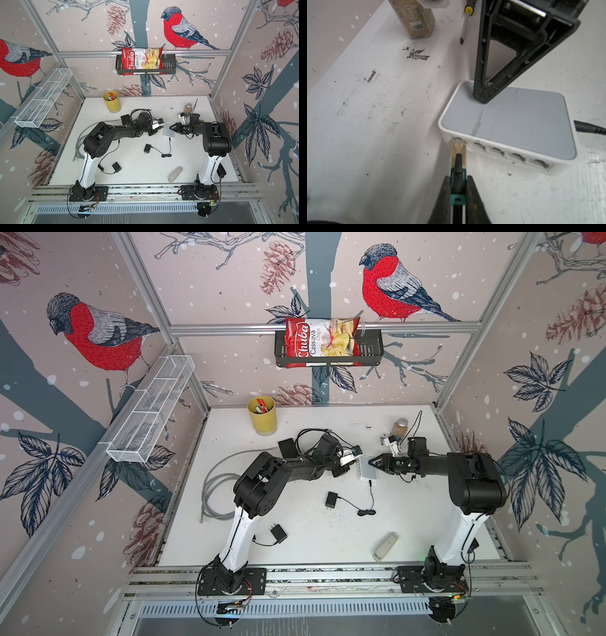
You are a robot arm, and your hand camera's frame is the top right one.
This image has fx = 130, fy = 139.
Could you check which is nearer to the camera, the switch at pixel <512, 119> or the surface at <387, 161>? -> switch at pixel <512, 119>
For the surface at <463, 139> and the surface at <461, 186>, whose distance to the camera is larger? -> surface at <463, 139>
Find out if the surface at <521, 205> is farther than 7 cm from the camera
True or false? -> true
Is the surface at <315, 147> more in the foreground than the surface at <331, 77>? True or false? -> true
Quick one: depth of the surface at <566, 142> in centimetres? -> 8.6
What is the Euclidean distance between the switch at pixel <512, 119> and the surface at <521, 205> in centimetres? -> 6.7
